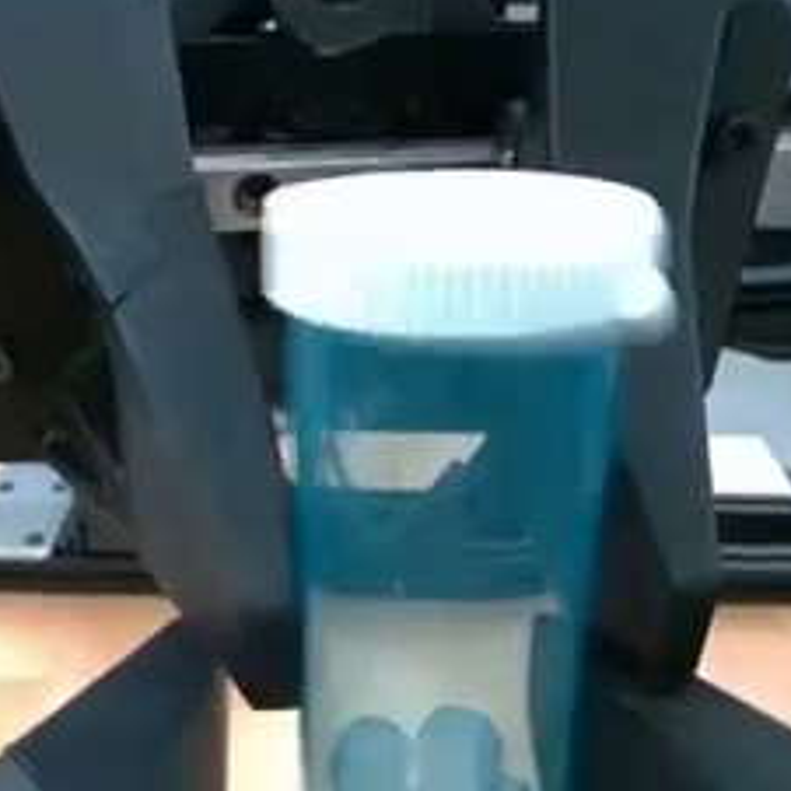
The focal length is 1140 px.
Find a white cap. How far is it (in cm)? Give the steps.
Pixel: (432, 257)
Opposite edges: (264, 255), (666, 255)
Size in the image = 666 - 264 = 402 px
Actual size ~ 2.7 cm
Distance from the camera = focal length * actual size / size in the image = 1140 * 2.7 / 402 = 7.7 cm
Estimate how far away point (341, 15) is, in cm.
14.2
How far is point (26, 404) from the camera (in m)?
0.14
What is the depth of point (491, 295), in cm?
7.1
